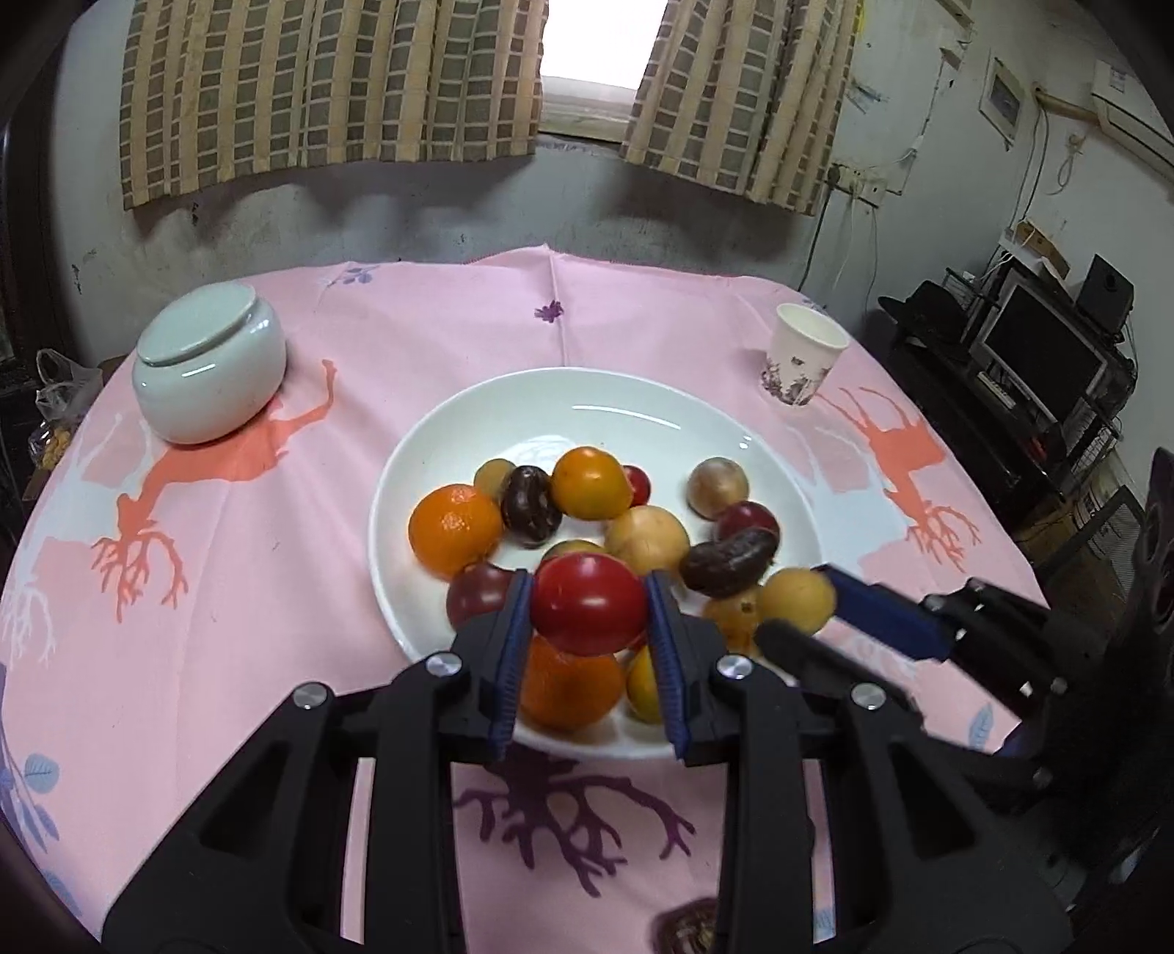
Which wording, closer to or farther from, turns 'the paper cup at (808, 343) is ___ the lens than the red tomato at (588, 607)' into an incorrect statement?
Closer to
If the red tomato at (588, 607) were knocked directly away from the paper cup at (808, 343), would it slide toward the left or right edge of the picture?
Left
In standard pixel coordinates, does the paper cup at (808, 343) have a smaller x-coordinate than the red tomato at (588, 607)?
No
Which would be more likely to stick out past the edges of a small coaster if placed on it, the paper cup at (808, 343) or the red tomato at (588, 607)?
The paper cup
